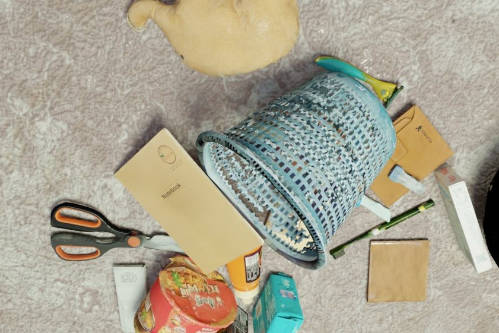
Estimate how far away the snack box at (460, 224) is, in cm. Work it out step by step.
Endpoints: (444, 163), (481, 272)
Physical span ≈ 17.6 cm
Apparent span = √((481 - 444)² + (272 - 163)²) = 115 px
Focal length ≈ 540 px
Depth = focal length × physical span / apparent span = 540 × 17.6 / 115 = 82.6 cm
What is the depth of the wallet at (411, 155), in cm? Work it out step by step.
Endpoints: (370, 188), (438, 132)
Physical span ≈ 13.3 cm
Apparent span = √((438 - 370)² + (188 - 132)²) = 88 px
Depth = focal length × physical span / apparent span = 540 × 13.3 / 88 = 81.6 cm
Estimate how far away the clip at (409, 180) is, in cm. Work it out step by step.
Endpoints: (391, 170), (424, 191)
Physical span ≈ 5.8 cm
Apparent span = √((424 - 391)² + (191 - 170)²) = 39 px
Depth = focal length × physical span / apparent span = 540 × 5.8 / 39 = 80.3 cm
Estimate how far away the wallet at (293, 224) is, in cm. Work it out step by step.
Endpoints: (273, 196), (318, 250)
Physical span ≈ 11.0 cm
Apparent span = √((318 - 273)² + (250 - 196)²) = 70 px
Depth = focal length × physical span / apparent span = 540 × 11.0 / 70 = 84.9 cm
